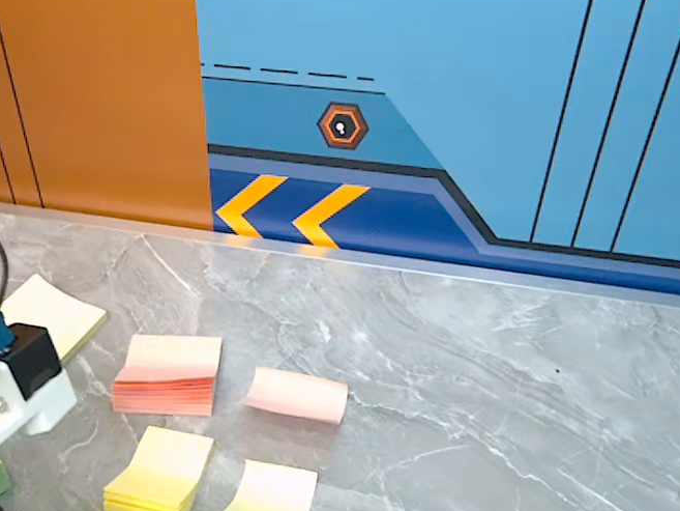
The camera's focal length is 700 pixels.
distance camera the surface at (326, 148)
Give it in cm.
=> About 67.5cm
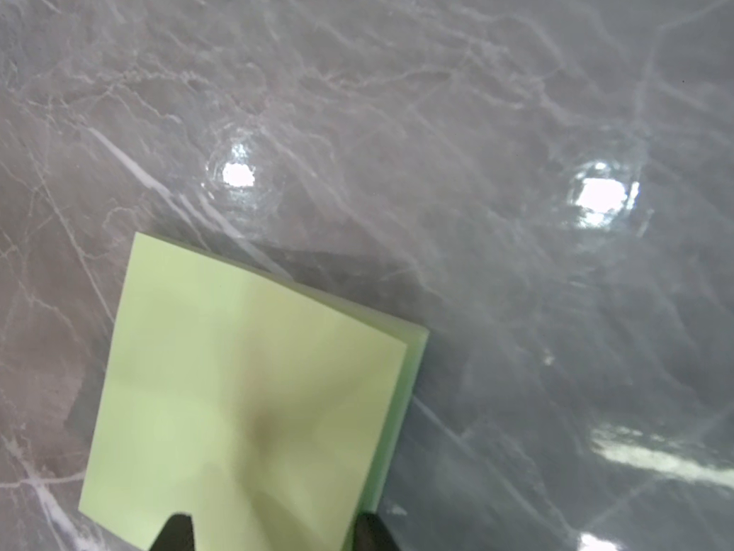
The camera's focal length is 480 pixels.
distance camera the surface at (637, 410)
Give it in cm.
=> About 10.7cm
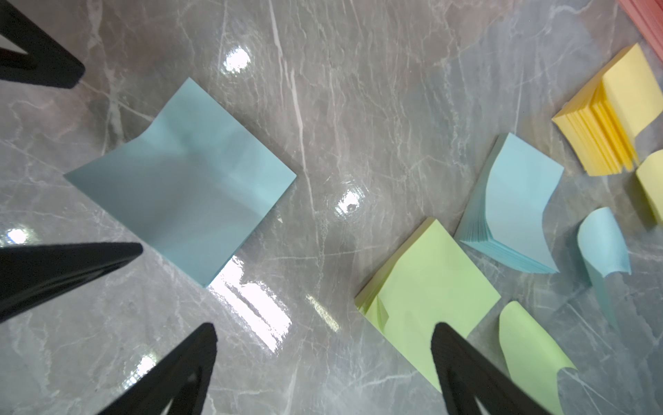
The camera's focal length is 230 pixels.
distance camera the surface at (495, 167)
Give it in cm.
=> About 15.9cm
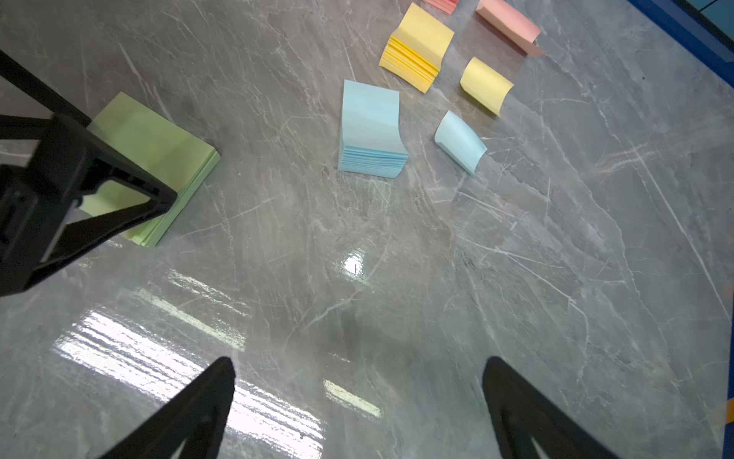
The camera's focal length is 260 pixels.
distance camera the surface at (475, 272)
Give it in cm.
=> About 23.4cm
